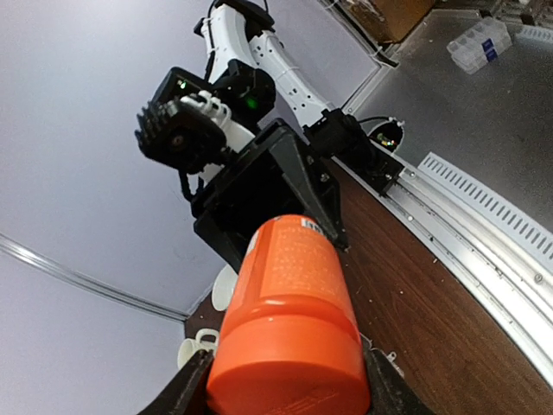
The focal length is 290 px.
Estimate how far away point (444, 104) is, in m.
0.472
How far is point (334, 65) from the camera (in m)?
0.659
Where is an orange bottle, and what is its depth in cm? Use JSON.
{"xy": [289, 359], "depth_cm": 7.0}
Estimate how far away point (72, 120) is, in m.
0.542
